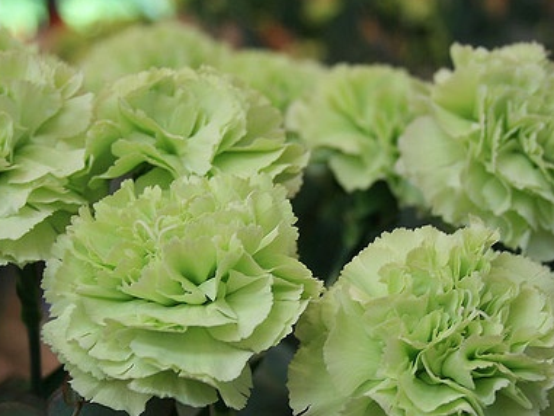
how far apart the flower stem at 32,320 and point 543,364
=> 13.9 cm
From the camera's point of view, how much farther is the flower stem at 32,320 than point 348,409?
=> 7.0 cm
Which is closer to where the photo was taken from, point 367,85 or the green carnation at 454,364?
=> The green carnation at 454,364
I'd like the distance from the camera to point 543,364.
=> 35.5 cm
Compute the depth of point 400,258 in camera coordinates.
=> 36.8 cm
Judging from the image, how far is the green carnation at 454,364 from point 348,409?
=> 2.5 cm
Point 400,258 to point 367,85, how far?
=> 11.8 cm
